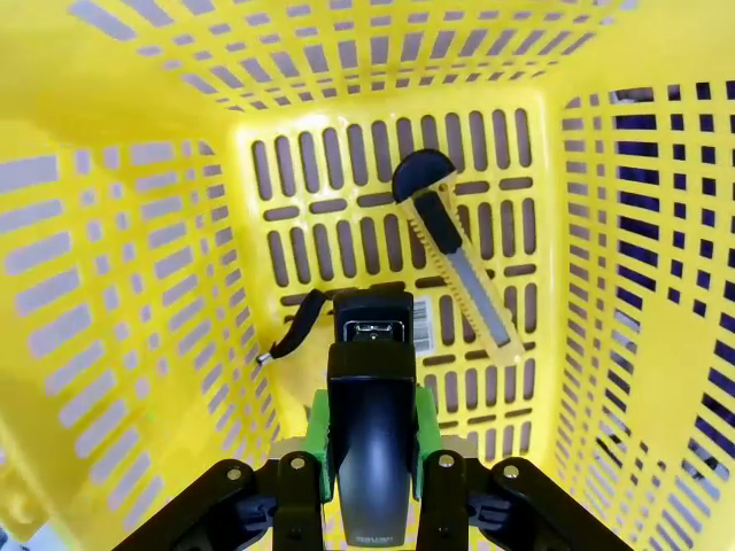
Q: Given the knife at [459, 258] and the stapler at [370, 406], return the one farther from the camera.
A: I'd go with the knife.
Q: how far between the knife at [459, 258] and the stapler at [370, 406]
Measure in cm.
A: 13.7 centimeters
Q: What's the depth to point [411, 421]? Measure in cm.
A: 12.1 centimeters, roughly.
Q: If you stretched a string from point [371, 25] straight to point [409, 361], how long would it be? Measure in cm.
A: That's roughly 10.8 centimeters.
Q: Find the distance between point [171, 208] and the camera. Measure in cm.
A: Depth: 16.7 centimeters.
